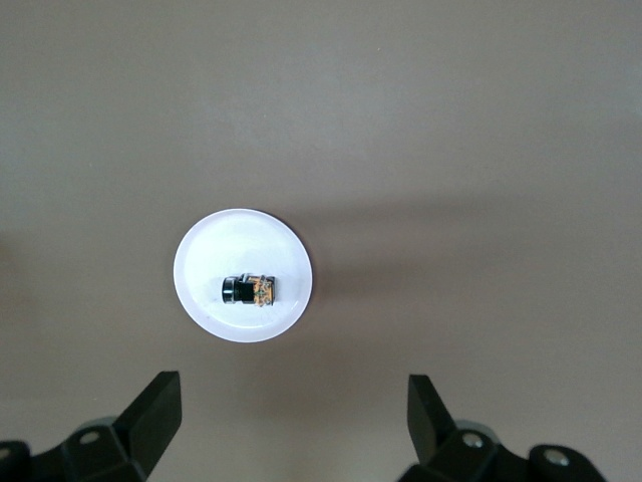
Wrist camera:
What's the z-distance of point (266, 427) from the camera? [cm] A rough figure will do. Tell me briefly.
57cm.
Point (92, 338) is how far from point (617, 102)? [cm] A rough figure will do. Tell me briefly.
76cm or so.
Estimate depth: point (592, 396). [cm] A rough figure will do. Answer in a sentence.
That's 54cm.
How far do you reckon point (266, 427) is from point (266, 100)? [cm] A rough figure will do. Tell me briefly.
Straight line: 46cm.
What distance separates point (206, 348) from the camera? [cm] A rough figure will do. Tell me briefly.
Looks like 55cm.
